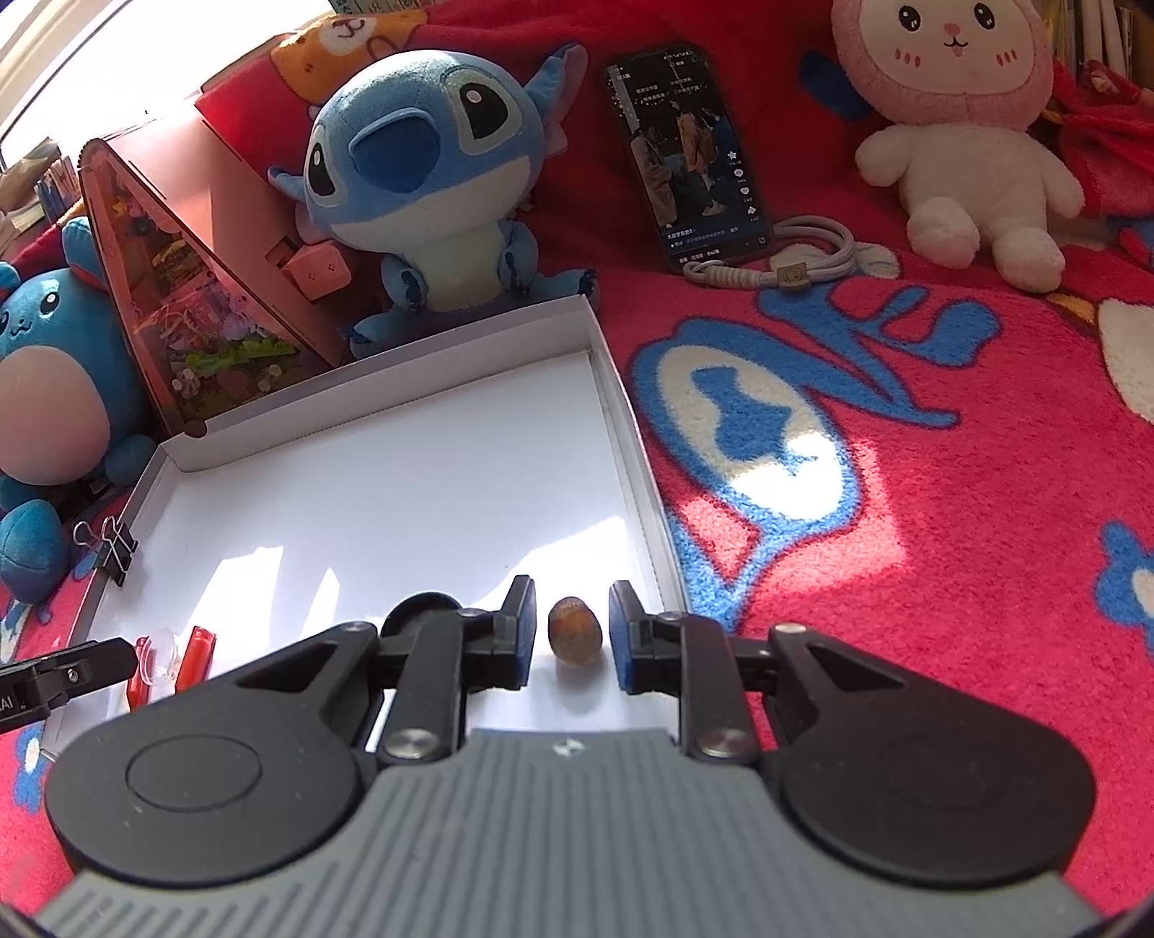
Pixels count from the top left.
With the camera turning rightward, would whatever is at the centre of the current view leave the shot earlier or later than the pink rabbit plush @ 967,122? Earlier
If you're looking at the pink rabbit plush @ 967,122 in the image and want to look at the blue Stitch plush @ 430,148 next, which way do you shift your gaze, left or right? Left
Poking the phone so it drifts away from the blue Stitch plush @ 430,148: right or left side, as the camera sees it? Left
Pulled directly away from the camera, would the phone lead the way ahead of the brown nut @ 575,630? Yes
